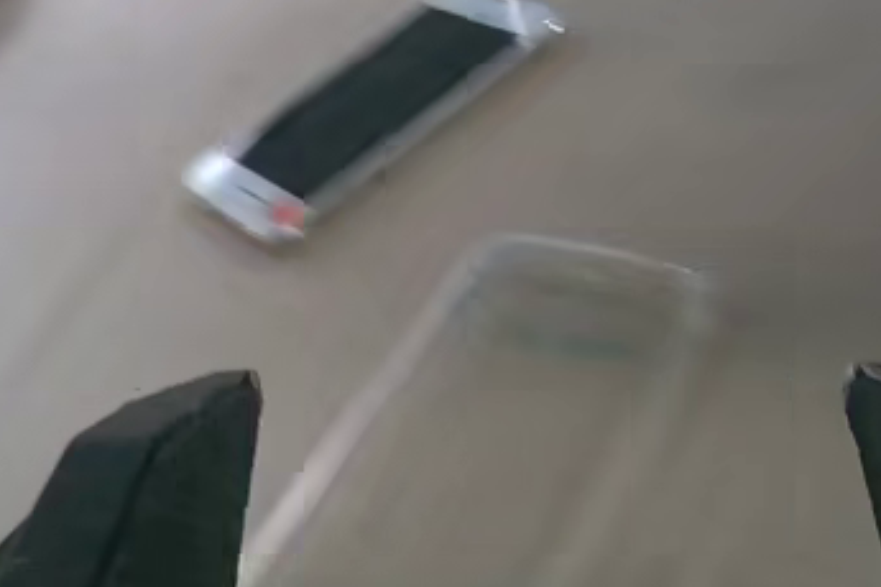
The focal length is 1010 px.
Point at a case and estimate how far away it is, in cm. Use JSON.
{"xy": [481, 488], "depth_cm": 19.6}
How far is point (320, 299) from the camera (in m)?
0.246
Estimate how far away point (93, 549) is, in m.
0.066
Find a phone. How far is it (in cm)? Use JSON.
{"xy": [374, 108], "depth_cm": 28.7}
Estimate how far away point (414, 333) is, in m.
0.228
